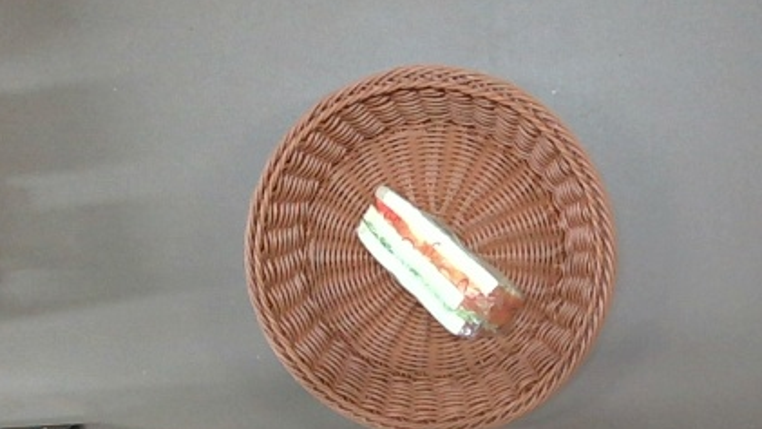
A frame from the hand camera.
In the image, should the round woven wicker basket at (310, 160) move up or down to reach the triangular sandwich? Down
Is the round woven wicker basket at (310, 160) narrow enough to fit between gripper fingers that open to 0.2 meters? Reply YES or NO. NO
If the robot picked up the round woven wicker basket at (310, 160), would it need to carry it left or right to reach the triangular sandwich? Right
